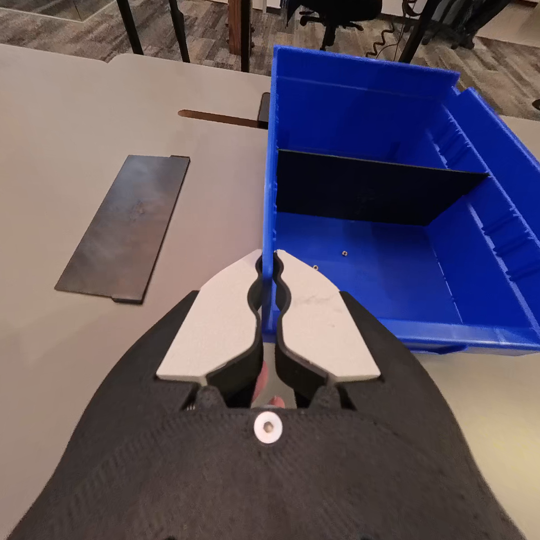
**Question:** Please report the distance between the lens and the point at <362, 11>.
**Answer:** 1.407 m.

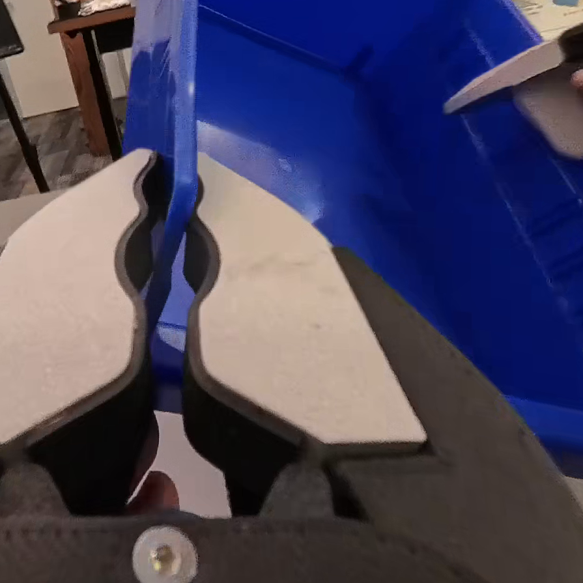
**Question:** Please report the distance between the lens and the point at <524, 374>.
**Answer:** 0.272 m.

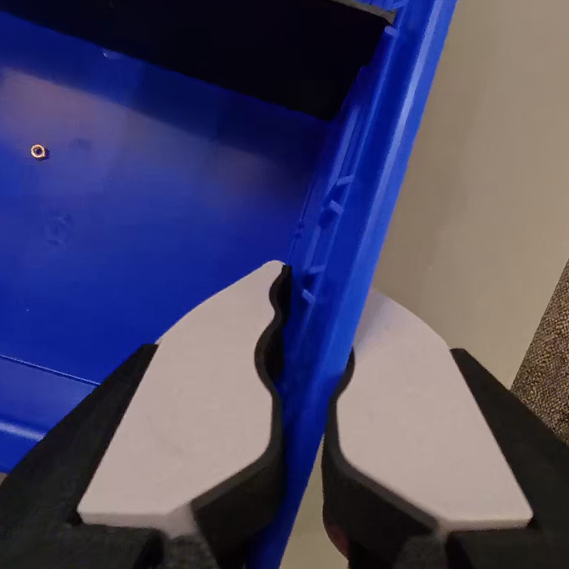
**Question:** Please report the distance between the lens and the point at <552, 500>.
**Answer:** 0.064 m.

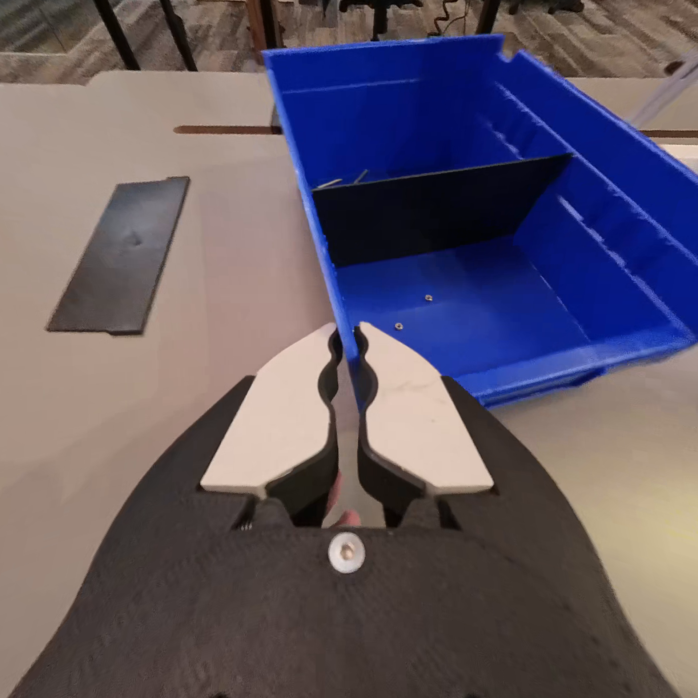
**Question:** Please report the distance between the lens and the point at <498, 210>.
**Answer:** 0.243 m.

